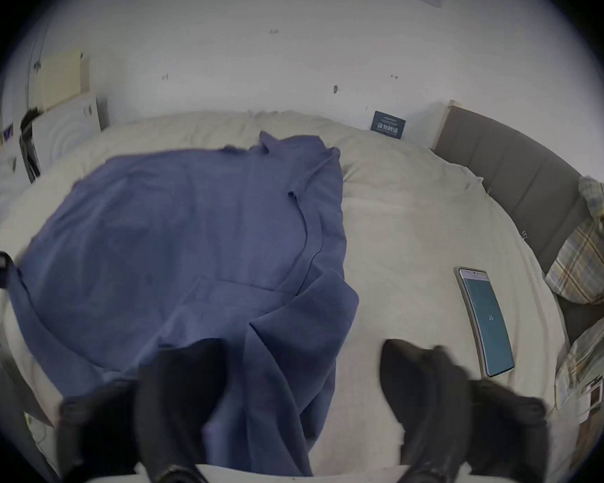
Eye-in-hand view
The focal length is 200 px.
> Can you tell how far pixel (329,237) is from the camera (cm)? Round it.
Pixel (329,237) sits about 26 cm away.
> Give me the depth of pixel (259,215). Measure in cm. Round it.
Estimated at 27 cm.
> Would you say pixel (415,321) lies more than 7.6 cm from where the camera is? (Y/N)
Y
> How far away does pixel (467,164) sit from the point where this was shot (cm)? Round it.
56 cm or so.
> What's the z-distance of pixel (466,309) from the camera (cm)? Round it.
The camera is 19 cm from pixel (466,309).
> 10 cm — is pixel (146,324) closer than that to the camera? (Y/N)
N
